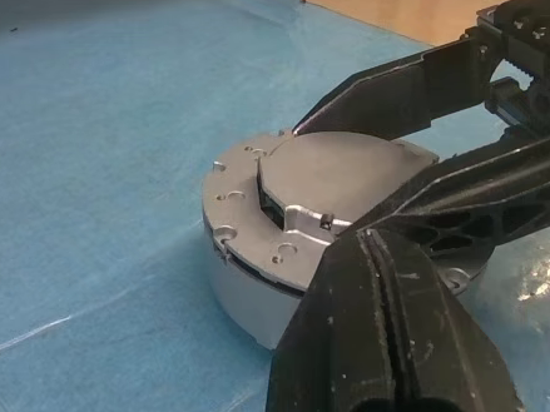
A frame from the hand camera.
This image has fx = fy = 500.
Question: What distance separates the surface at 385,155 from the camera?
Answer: Around 15.6 centimetres

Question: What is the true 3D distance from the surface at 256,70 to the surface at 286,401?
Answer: Around 29.5 centimetres

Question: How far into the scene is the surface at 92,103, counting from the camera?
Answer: Around 28.5 centimetres

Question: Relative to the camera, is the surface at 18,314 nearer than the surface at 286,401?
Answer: No

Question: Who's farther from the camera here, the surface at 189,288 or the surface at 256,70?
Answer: The surface at 256,70

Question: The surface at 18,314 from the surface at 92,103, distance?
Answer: Around 15.5 centimetres

